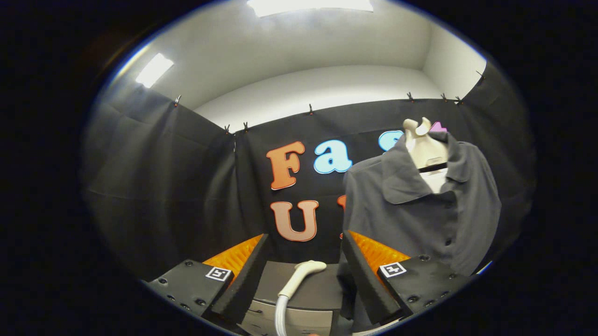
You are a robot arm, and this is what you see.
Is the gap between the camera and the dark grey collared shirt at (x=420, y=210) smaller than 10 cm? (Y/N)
N
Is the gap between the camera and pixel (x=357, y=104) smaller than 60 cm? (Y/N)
N
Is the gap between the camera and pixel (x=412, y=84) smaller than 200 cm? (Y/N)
Y
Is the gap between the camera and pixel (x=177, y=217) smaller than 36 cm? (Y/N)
N
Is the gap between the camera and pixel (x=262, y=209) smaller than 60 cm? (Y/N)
N
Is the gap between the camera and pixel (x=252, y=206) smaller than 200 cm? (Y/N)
Y
